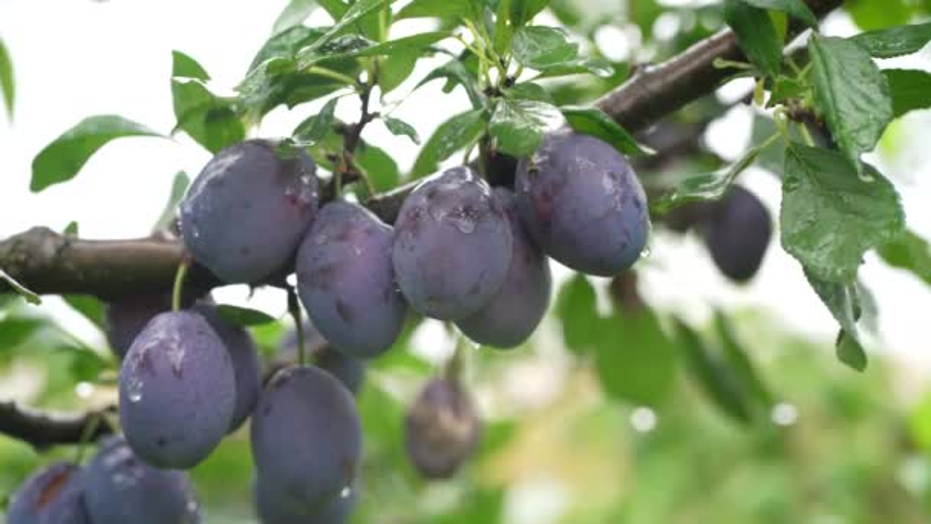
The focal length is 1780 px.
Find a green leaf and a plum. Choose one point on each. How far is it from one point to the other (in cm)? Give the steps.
Green leaf: pixel (371, 48), depth: about 47.2 cm
Plum: pixel (176, 391), depth: about 50.5 cm
Offset across the image: about 11.0 cm
Depth offset = 50.5 - 47.2 = 3.3 cm
Straight-line distance = sqrt(offset across the image^2 + depth offset^2) = sqrt(11.0^2 + 3.3^2) = 11.5 cm
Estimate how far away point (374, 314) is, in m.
0.508
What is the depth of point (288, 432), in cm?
54.3
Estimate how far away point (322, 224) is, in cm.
51.6
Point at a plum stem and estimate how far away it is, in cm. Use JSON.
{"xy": [297, 327], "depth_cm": 56.6}
